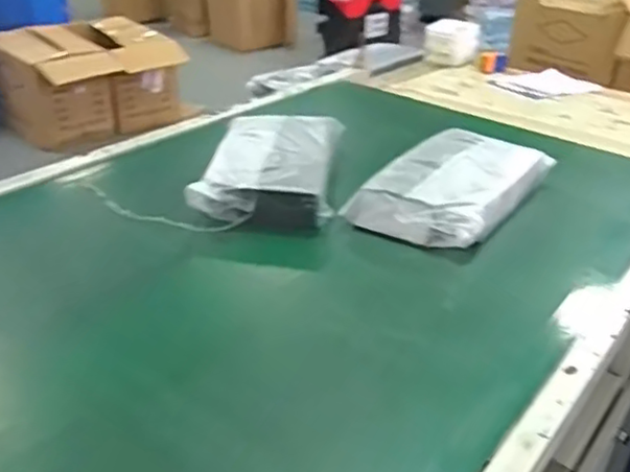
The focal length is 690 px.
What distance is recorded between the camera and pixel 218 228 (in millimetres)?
1226

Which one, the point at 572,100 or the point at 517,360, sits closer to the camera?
the point at 517,360

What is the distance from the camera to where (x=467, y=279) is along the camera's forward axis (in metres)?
1.140

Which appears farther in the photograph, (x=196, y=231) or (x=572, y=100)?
(x=572, y=100)

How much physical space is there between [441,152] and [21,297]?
0.787 m

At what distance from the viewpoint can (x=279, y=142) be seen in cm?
135.9

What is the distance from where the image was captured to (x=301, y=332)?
1.003 meters

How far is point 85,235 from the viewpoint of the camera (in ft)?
3.819

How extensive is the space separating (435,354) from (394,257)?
0.788 feet

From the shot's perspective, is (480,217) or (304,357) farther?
(480,217)

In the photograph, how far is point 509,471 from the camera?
0.747 m

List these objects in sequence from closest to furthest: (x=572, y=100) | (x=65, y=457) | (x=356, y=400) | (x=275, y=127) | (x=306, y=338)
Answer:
(x=65, y=457), (x=356, y=400), (x=306, y=338), (x=275, y=127), (x=572, y=100)

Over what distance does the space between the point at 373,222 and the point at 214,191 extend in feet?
0.925

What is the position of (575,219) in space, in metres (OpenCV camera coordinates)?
(0.624, -0.039, 1.625)

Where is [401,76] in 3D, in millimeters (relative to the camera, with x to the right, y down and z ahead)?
(294, -533, 2317)

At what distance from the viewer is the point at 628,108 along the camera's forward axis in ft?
6.649

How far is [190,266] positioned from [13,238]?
0.289 m

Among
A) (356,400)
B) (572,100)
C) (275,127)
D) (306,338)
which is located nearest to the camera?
(356,400)

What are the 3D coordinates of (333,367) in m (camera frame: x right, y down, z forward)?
(0.027, 0.180, 0.943)

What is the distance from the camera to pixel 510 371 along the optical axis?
3.039 ft

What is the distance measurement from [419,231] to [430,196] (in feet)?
0.272

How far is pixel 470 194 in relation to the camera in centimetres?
122.3

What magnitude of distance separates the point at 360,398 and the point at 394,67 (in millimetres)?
1662
